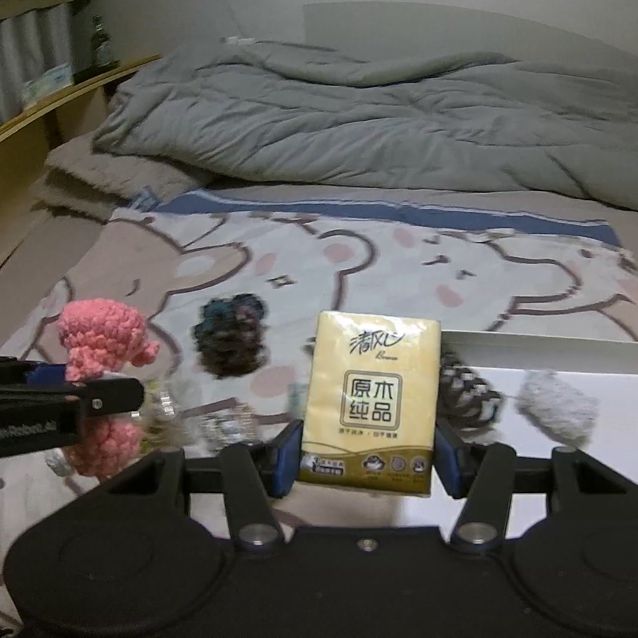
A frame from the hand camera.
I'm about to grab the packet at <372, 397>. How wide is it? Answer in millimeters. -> 44 millimeters
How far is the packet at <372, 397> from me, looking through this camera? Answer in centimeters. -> 12.5 centimeters
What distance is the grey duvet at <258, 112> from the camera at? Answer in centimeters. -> 68.4 centimeters
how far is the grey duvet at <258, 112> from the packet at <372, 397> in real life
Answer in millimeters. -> 795 millimeters
